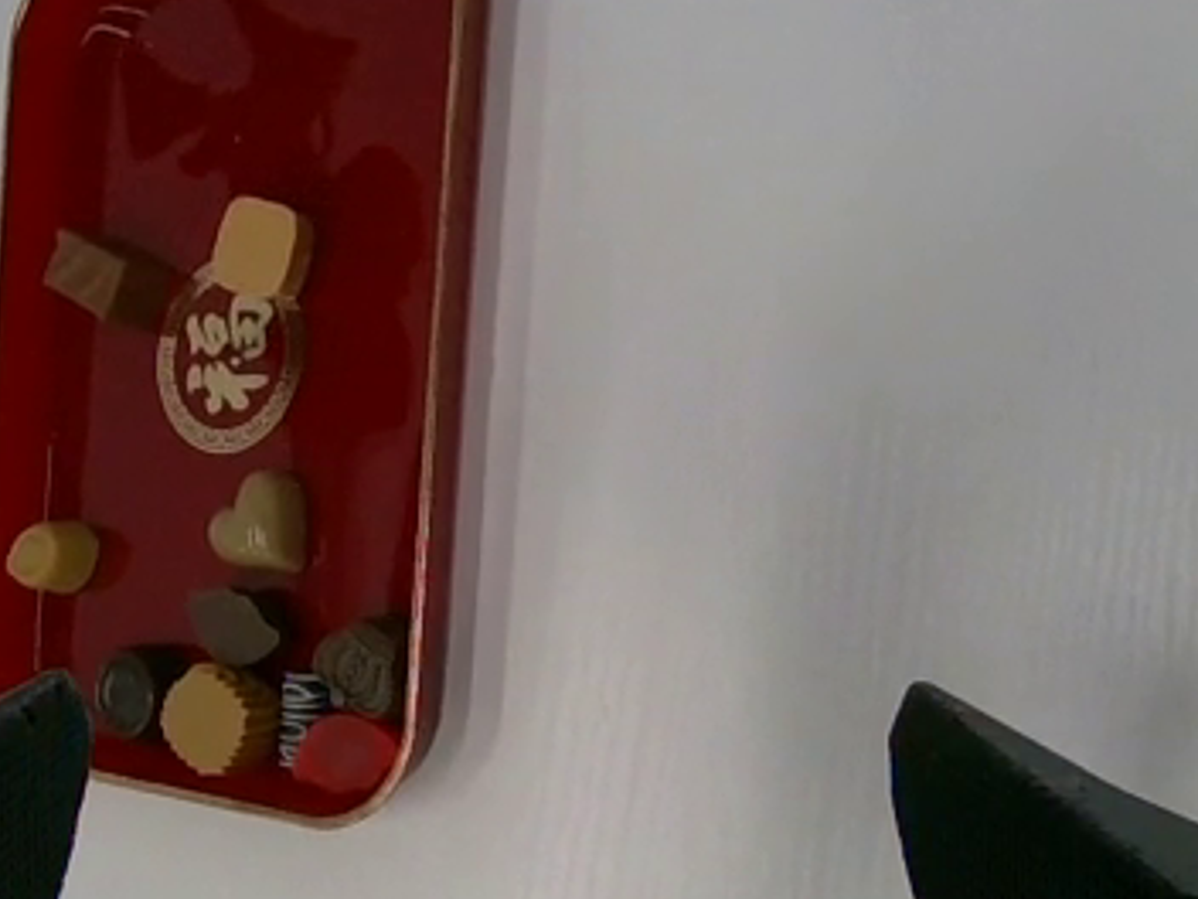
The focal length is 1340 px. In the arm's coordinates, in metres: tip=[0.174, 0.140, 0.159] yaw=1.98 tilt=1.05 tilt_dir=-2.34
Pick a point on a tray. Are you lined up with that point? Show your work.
Tray: at (273, 45)
Going straight down, the gripper lands at: (891, 672)
Offset right in the image: about -0.169 m
Offset up in the image: about 0.169 m
Image right, in the arm's axes = (cos(yaw), sin(yaw)) = (cos(1.98), sin(1.98)) = (-0.398, 0.917)
Image up, in the arm's axes = (-sin(yaw), cos(yaw)) = (-0.917, -0.398)
Move = offset right * image right + offset up * image up = -0.169 * (-0.398, 0.917) + 0.169 * (-0.917, -0.398) = (-0.088, -0.222) m
New position = tip + move = (0.174, 0.140) + (-0.088, -0.222) = (0.086, -0.082) m
Distance to move = sqrt((-0.088)^2 + (-0.222)^2) = 0.239 m
Lined up (within 0.02 m)? 0.239 >= 0.02, so no
